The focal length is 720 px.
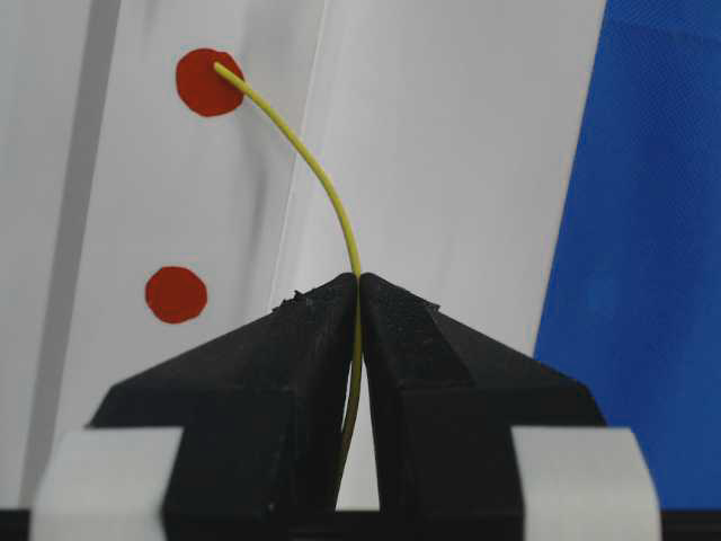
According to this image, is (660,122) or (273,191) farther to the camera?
(660,122)

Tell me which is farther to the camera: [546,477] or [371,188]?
[371,188]

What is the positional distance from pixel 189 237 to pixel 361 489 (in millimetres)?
102

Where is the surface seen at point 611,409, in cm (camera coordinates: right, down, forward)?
(8.9, 4.9, 24.2)

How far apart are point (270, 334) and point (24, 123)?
145 mm

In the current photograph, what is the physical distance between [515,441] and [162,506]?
1.32 inches

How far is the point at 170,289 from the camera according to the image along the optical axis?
20.1 centimetres

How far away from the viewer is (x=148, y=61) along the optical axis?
7.61 inches

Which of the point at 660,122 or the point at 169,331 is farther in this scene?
the point at 660,122

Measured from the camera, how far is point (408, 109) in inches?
8.84

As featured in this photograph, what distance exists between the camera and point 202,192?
7.82 inches

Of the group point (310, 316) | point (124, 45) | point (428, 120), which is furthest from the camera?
point (428, 120)

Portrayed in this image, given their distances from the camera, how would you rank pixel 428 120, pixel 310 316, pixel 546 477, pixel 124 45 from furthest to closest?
1. pixel 428 120
2. pixel 124 45
3. pixel 310 316
4. pixel 546 477

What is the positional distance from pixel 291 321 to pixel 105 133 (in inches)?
4.41

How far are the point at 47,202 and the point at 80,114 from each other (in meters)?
0.029

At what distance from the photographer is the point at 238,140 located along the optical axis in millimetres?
198

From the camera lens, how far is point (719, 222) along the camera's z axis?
0.772 feet

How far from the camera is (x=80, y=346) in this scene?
8.01 inches

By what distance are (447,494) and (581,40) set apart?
0.196 m

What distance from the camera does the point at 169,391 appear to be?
7.6 centimetres

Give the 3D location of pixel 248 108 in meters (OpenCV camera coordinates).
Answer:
(-0.027, -0.043, 0.196)

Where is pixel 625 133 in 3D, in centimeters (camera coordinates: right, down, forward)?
(9.0, -4.3, 23.1)

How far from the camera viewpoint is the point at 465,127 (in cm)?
22.7
